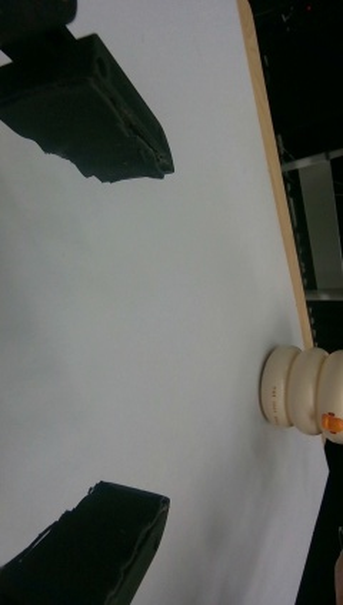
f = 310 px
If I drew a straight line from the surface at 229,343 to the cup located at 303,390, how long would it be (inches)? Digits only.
4.0
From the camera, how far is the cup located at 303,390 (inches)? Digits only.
13.3
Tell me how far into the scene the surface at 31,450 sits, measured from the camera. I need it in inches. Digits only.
6.5
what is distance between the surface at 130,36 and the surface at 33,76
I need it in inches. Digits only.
8.4
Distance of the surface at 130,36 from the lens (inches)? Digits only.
8.4
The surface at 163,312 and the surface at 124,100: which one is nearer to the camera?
surface at 124,100
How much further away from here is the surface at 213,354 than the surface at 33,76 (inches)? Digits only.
9.5
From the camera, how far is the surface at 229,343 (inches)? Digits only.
12.6
